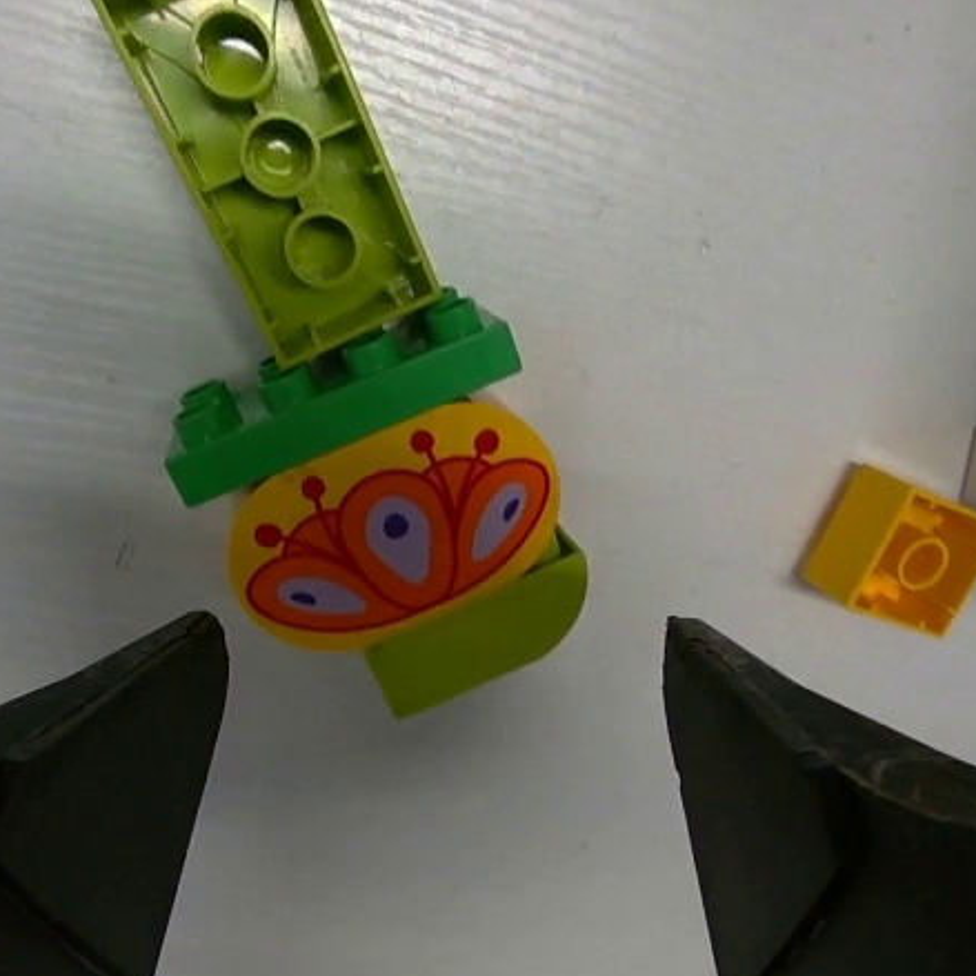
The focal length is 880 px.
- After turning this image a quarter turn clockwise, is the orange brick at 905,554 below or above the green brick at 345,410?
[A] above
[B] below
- [B]
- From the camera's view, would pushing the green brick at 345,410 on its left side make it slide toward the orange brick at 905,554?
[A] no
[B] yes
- [B]
